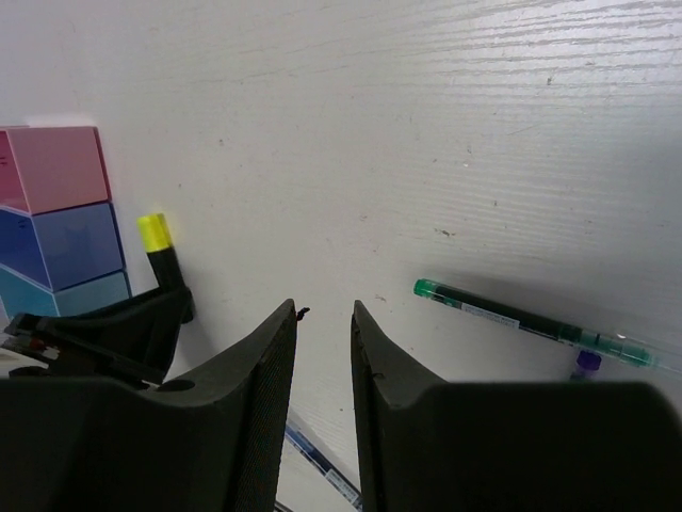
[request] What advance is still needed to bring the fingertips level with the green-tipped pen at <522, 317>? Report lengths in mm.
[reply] 29 millimetres.
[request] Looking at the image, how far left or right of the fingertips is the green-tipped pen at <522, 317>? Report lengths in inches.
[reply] My estimate is 3.8 inches to the right.
